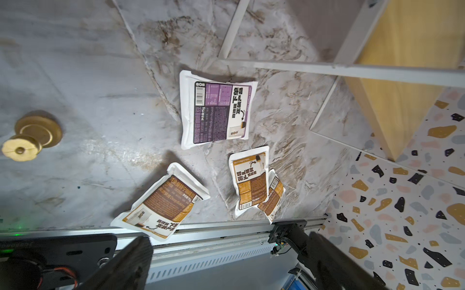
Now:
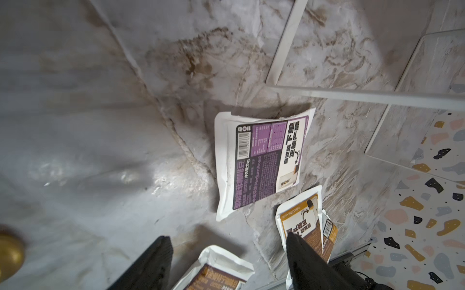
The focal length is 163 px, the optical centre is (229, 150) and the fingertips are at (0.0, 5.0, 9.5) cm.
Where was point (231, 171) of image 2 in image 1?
[191, 113]
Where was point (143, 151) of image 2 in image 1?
[133, 88]
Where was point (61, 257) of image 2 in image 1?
[80, 146]
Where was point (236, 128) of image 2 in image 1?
[194, 83]
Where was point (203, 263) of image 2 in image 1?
[170, 174]
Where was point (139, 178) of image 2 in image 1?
[130, 106]
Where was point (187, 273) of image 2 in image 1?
[159, 180]
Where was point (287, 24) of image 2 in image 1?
[233, 18]
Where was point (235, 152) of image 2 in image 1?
[193, 100]
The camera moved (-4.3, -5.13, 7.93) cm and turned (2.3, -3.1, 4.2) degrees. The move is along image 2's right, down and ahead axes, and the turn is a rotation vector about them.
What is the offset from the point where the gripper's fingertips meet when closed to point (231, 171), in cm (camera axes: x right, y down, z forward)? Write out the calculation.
In image 1: (191, 113)
Lens distortion: small, but non-square pixels can throw off triangulation
Estimated depth ≈ 14.3 cm
Right of the camera = (x - centre x) × depth / focal length = (231 - 229) × 14.3 / 163 = 0.2 cm
Down from the camera = (y - centre y) × depth / focal length = (171 - 150) × 14.3 / 163 = 1.8 cm
Offset = (right, down, depth) - fingertips = (0.2, 1.8, 14.3) - (0.0, 5.0, 9.5) = (0.2, -3.2, 4.8) cm
Would the fingertips close on that exact spot? no
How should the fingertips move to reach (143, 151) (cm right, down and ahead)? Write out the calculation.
In image 1: (133, 88)
Lens distortion: small, but non-square pixels can throw off triangulation
Estimated depth ≈ 11.1 cm
Right of the camera = (x - centre x) × depth / focal length = (143 - 229) × 11.1 / 163 = -5.9 cm
Down from the camera = (y - centre y) × depth / focal length = (151 - 150) × 11.1 / 163 = 0.1 cm
Offset = (right, down, depth) - fingertips = (-5.9, 0.1, 11.1) - (0.0, 5.0, 9.5) = (-5.9, -4.9, 1.6) cm
Would the fingertips close on that exact spot? no
